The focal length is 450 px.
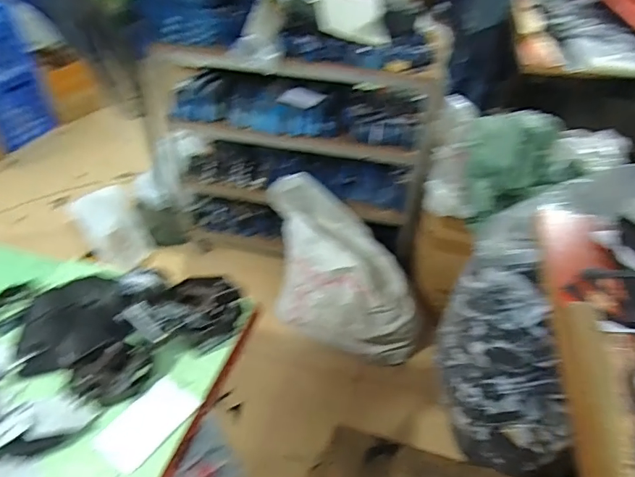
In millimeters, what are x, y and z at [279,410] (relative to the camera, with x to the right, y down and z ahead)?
(-147, 666, 1714)

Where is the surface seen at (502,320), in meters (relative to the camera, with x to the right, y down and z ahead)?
(0.477, 0.211, 1.126)

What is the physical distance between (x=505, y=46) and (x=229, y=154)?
1534 mm

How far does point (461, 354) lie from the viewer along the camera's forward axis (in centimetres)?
130.4

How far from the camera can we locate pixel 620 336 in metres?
0.655

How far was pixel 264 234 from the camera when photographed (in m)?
2.328

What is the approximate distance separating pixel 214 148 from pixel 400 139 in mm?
1037

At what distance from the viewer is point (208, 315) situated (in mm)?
924

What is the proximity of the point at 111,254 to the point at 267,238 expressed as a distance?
76.1 centimetres

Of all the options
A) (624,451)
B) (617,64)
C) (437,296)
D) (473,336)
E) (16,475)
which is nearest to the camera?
(624,451)

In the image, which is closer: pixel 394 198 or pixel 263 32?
pixel 263 32

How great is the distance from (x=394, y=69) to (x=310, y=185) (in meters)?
0.511

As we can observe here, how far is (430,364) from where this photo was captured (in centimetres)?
172.3

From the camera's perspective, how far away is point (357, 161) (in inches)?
75.84

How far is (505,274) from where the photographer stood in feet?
3.460

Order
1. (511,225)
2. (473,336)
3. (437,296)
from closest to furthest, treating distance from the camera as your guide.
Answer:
(511,225) → (473,336) → (437,296)

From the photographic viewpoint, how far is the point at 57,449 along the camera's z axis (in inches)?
30.31

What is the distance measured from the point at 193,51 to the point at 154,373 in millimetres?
1331

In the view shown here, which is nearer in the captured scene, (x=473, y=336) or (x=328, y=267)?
(x=473, y=336)

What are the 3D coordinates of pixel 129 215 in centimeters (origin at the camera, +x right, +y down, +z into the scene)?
(-99.3, -11.8, 242.7)

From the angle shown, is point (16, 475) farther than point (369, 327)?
No

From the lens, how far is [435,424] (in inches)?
65.37

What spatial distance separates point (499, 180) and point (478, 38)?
4.324 ft
